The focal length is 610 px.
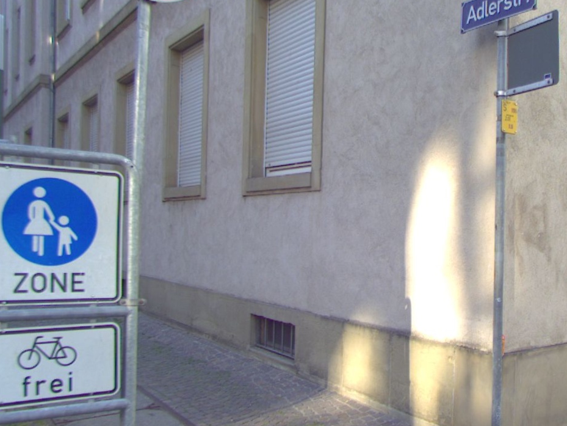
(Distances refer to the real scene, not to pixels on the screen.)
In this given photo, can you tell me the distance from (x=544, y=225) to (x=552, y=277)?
38cm

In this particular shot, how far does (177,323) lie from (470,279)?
18.8ft

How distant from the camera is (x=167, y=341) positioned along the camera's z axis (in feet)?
26.9

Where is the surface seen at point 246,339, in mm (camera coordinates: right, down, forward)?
(-405, 1402, 7052)

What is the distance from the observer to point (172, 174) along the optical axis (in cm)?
959

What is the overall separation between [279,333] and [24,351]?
10.1 feet

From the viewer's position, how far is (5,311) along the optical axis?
1138 cm

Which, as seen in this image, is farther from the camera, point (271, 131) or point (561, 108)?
point (271, 131)

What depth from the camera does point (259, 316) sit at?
699cm

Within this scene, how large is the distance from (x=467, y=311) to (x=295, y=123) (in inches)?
127

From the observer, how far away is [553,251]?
415cm

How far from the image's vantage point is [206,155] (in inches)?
325

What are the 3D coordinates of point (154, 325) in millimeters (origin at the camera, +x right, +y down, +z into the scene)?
(-1871, 1611, 9310)

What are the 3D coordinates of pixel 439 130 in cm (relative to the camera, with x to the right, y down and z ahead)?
(117, -60, 446)

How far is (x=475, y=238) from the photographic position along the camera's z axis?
4.11 metres

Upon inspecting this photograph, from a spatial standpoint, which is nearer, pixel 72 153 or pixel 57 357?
pixel 57 357

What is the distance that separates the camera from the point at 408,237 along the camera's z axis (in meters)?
4.73

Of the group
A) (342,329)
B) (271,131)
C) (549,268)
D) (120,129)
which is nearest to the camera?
(549,268)

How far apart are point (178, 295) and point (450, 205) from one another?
5543mm

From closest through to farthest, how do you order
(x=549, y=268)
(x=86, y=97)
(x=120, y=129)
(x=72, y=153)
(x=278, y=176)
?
(x=549, y=268), (x=278, y=176), (x=120, y=129), (x=86, y=97), (x=72, y=153)

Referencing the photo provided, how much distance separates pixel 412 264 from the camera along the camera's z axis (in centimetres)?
469

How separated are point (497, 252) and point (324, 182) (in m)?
2.30

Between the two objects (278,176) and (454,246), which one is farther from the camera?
(278,176)
